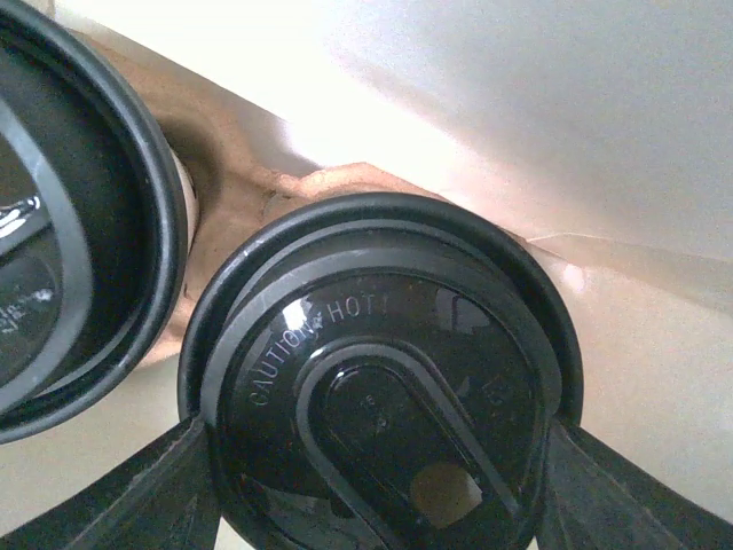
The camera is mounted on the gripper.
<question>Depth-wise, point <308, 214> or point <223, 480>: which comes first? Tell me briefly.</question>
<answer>Looks like point <223, 480>.</answer>
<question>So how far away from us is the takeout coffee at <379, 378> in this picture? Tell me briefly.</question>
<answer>Roughly 3.2 inches.</answer>
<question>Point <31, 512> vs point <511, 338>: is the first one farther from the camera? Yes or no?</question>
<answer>Yes</answer>
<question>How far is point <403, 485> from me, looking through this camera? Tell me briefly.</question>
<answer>Around 3.3 inches.</answer>
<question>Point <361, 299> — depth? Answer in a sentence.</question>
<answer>The camera is 3.2 inches from point <361, 299>.</answer>
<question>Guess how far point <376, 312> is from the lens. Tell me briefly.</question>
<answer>About 3.2 inches.</answer>
